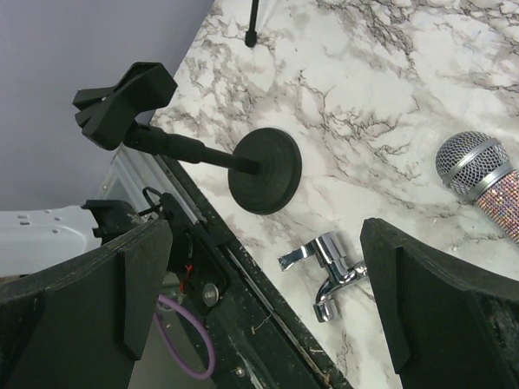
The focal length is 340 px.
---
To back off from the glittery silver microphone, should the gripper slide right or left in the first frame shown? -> left
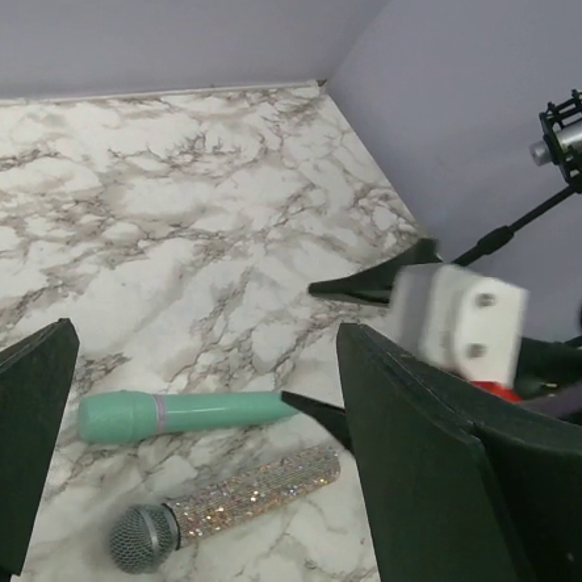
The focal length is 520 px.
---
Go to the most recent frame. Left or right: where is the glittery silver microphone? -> left
